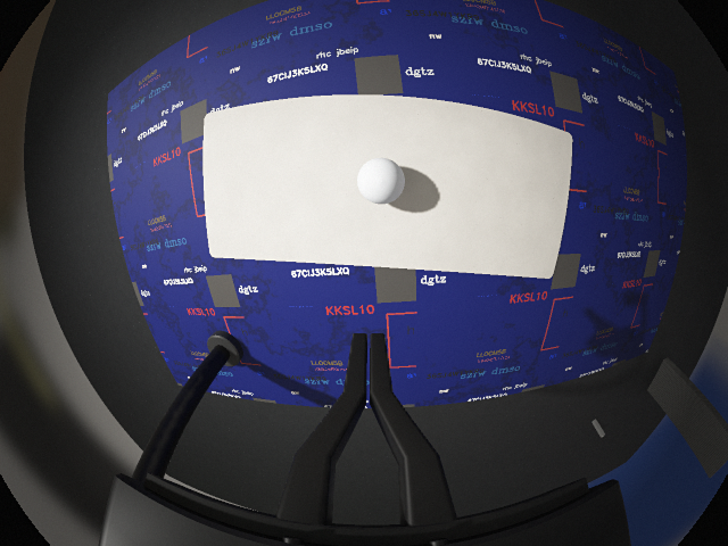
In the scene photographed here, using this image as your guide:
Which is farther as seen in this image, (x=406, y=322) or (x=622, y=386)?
(x=622, y=386)

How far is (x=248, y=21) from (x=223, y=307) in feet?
1.923

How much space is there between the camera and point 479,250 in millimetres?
405

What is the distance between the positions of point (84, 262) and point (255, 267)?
2.282 m

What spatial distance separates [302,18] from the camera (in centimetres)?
28.1

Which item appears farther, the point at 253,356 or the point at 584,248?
the point at 253,356

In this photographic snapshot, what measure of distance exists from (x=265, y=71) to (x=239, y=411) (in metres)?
1.964

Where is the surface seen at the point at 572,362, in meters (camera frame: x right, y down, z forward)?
(0.532, 0.227, 0.480)

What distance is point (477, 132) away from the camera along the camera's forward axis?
0.337 metres

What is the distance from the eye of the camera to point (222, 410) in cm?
157.5

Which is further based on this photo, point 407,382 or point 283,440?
point 283,440

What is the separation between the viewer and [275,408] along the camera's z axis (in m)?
1.476

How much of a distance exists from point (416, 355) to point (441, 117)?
43.3 cm

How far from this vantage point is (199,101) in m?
0.342

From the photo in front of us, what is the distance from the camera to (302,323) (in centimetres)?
48.6

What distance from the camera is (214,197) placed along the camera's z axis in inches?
15.98

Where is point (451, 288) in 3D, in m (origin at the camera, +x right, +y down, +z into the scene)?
(0.153, 0.027, 0.436)
